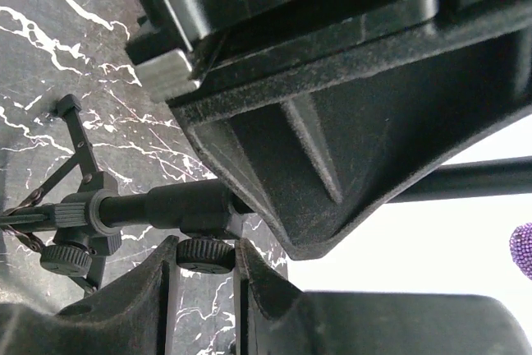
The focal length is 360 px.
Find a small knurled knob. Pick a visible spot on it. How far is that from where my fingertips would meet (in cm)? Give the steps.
Where the fingertips would meet: pixel (205, 243), depth ≈ 14.9 cm
Small knurled knob: pixel (66, 260), depth ≈ 15.6 cm
Forward = object depth - fingertip depth = 15.6 - 14.9 = 0.7 cm
Right of the fingertips ≈ -6.2 cm
Down from the fingertips ≈ 0.9 cm
Straight-line distance = √(forward² + right² + down²) = √(0.7² + (-6.2)² + 0.9²) = 6.3 cm
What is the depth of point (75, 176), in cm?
26.1
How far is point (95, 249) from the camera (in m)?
0.166
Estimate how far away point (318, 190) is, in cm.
10.2
